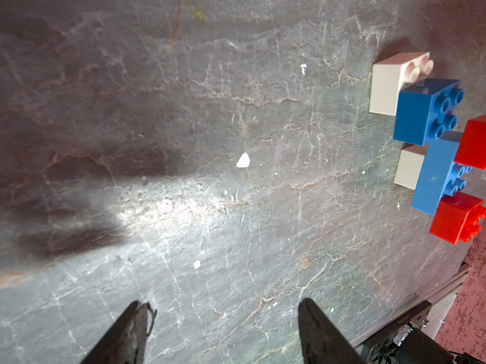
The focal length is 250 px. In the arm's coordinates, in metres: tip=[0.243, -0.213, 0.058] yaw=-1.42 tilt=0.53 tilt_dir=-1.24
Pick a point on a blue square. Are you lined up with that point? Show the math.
Blue square: at (429, 100)
Spot straight below the gripper: (177, 243)
Offset right in the image ≈ 0.151 m
Offset up in the image ≈ 0.067 m
Image right, in the arm's axes = (cos(yaw), sin(yaw)) = (cos(-1.42), sin(-1.42)) = (0.150, -0.989)
Image up, in the arm's axes = (-sin(yaw), cos(yaw)) = (0.989, 0.150)
Move = offset right * image right + offset up * image up = 0.151 * (0.150, -0.989) + 0.067 * (0.989, 0.150) = (0.089, -0.139) m
Goal = tip + move = (0.243, -0.213) + (0.089, -0.139) = (0.332, -0.352) m
Length of the move = sqrt(0.089^2 + (-0.139)^2) = 0.165 m
Lined up (within 0.02 m)? 0.165 >= 0.02, so no
